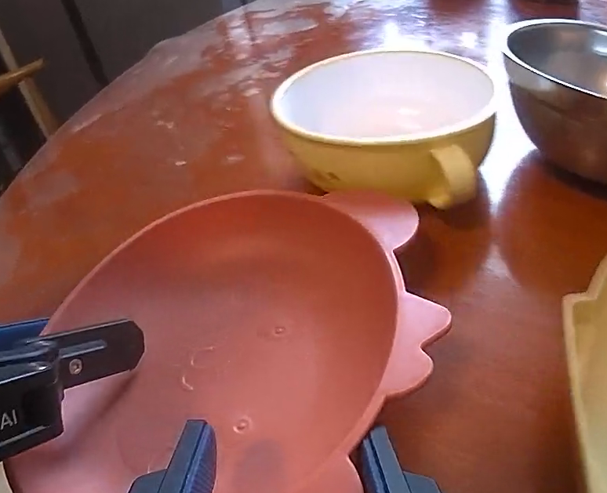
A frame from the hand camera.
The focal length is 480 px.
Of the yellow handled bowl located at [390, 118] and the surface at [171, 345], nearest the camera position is the surface at [171, 345].
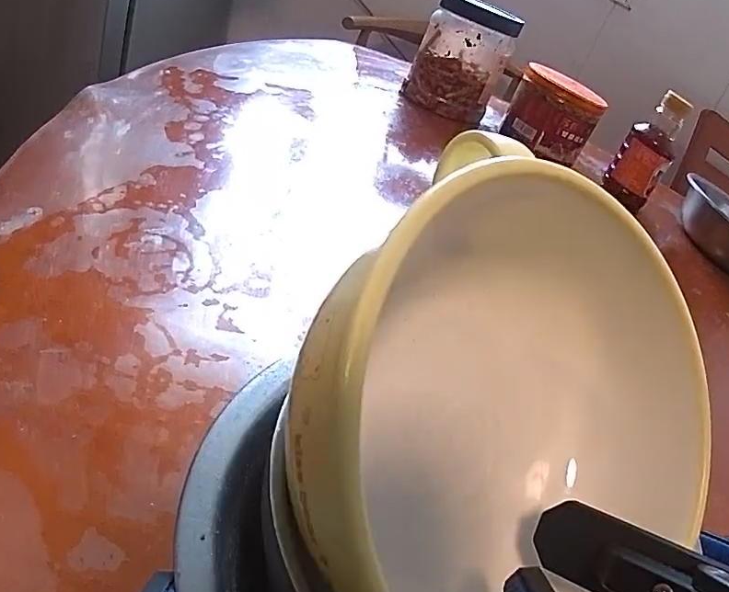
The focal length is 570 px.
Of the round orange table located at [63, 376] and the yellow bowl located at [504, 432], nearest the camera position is the yellow bowl.
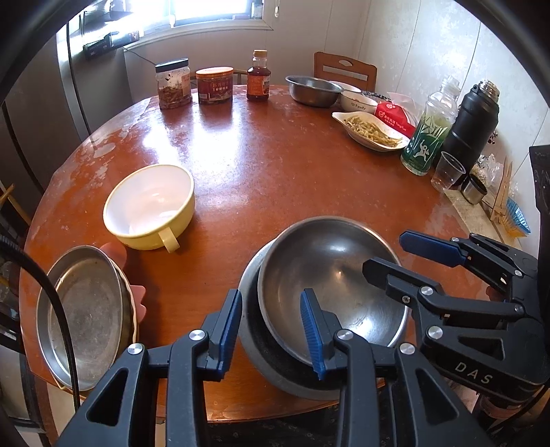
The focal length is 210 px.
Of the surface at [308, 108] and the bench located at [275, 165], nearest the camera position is the bench located at [275, 165].
